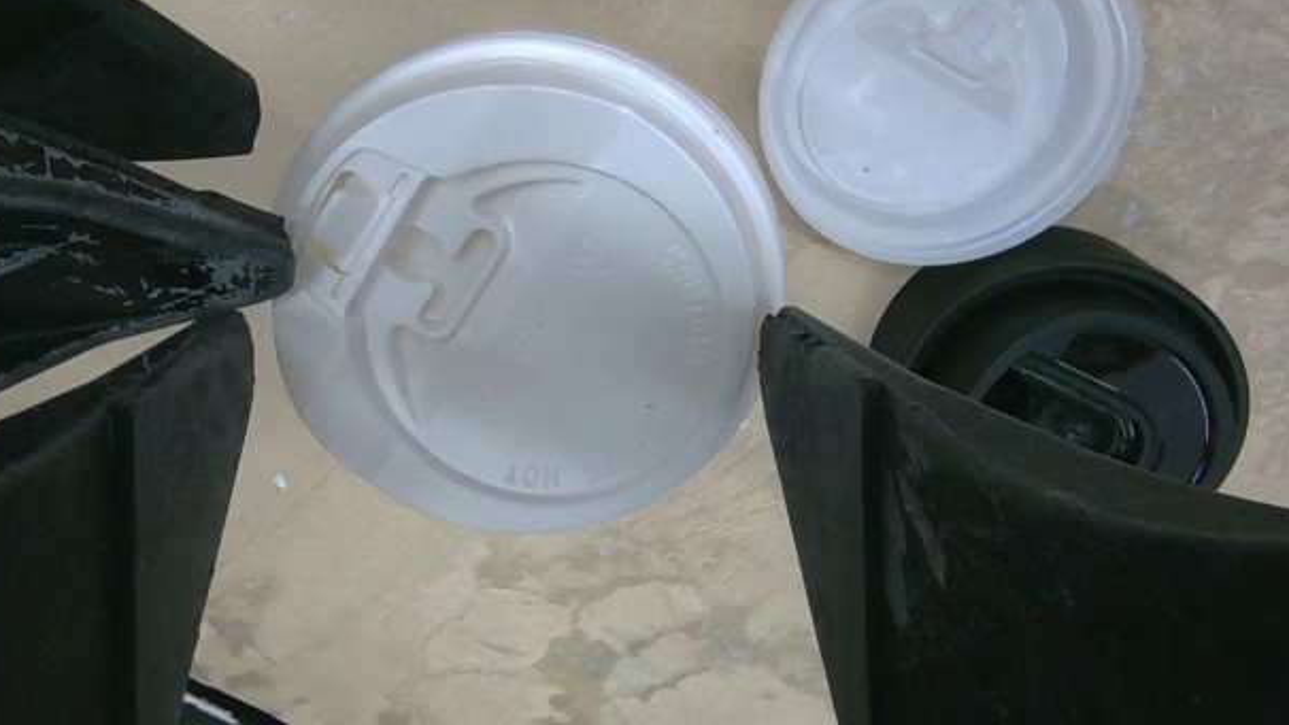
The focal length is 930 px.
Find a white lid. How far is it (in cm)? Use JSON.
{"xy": [526, 203], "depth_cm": 14.3}
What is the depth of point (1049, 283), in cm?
23.8
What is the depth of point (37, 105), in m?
0.139
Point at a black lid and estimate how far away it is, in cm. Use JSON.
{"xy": [1051, 330], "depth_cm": 22.7}
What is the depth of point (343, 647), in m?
0.330
